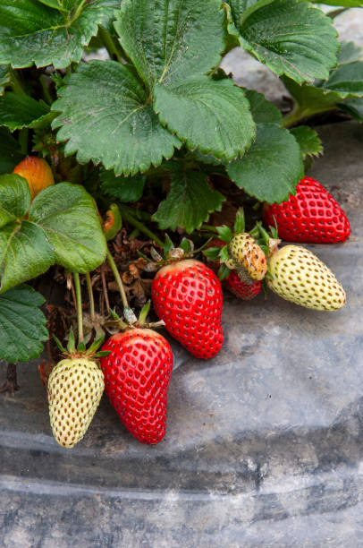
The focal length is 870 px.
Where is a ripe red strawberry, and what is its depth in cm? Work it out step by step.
Pixel: (139, 381)
Edge pixels: (132, 329), (147, 443)
Apparent size = √((147 - 132)² + (443 - 329)²) = 115 px
Actual size ≈ 5.1 cm
Depth = focal length · actual size / apparent size = 870 · 5.1 / 115 = 38.6 cm
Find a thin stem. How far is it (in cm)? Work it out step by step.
Pixel: (79, 306)
Edge pixels: (76, 272), (81, 341)
Apparent size = √((81 - 76)² + (341 - 272)²) = 69 px
Actual size ≈ 3.2 cm
Depth = focal length · actual size / apparent size = 870 · 3.2 / 69 = 40.3 cm
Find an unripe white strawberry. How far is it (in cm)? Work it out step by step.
Pixel: (73, 398)
Edge pixels: (64, 446), (81, 357)
Apparent size = √((81 - 64)² + (446 - 357)²) = 91 px
Actual size ≈ 3.8 cm
Depth = focal length · actual size / apparent size = 870 · 3.8 / 91 = 36.3 cm
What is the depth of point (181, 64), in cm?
38.5
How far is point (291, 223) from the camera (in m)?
0.429
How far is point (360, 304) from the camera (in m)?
0.422
